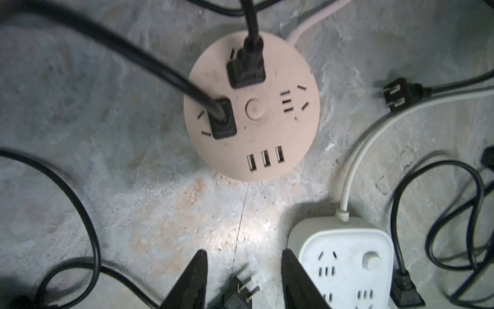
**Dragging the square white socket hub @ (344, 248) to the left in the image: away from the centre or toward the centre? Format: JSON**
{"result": "toward the centre"}

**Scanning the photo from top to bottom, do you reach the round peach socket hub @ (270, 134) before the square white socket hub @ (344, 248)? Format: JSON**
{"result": "yes"}

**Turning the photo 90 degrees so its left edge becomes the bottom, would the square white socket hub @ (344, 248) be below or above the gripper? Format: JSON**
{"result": "above"}

